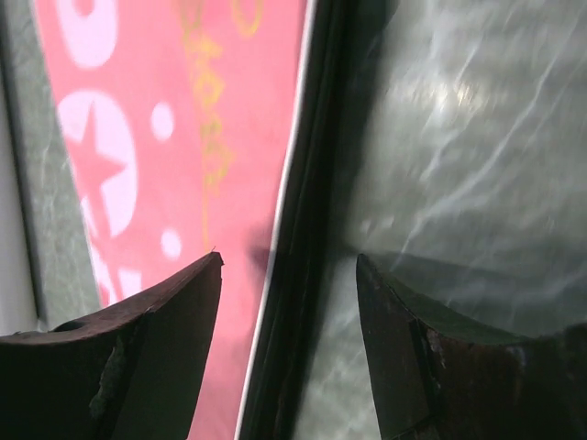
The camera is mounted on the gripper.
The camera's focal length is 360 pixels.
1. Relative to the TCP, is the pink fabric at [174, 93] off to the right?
nope
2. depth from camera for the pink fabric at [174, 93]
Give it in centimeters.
I'd say 16.8 cm.
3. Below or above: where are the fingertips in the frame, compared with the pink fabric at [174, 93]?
In the frame, the fingertips are below the pink fabric at [174, 93].
